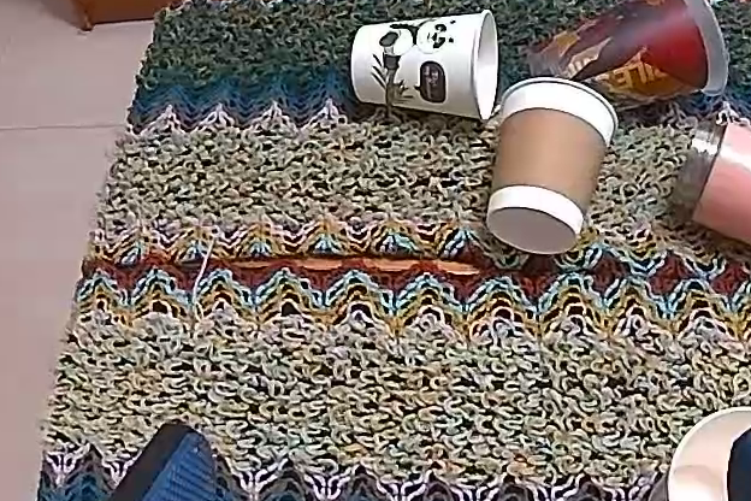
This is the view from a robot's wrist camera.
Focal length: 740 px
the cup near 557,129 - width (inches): 2.3
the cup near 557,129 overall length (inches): 4.0
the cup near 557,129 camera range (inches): 16.3
